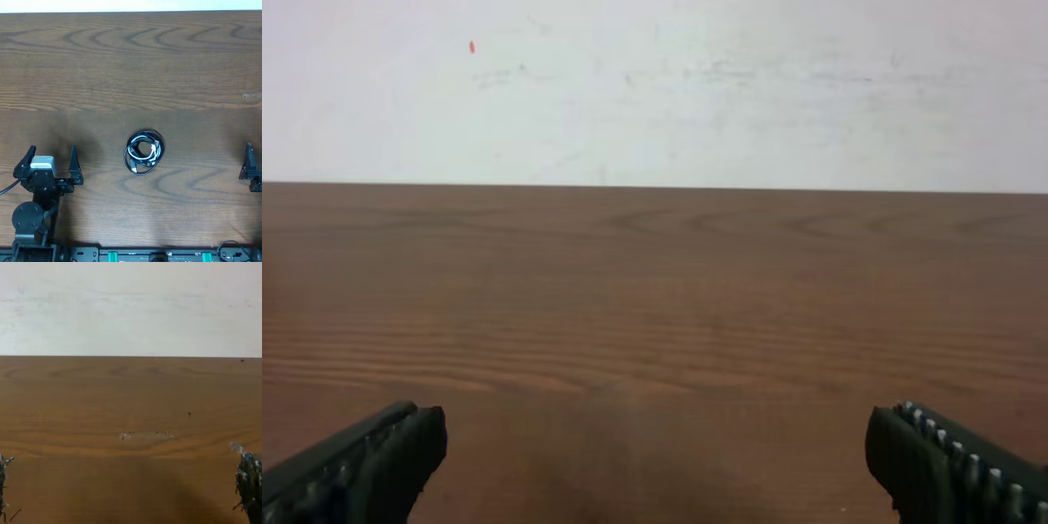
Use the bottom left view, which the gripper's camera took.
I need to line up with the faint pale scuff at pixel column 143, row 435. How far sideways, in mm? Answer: 41 millimetres right
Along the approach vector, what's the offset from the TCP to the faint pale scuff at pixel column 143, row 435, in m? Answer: 0.231 metres
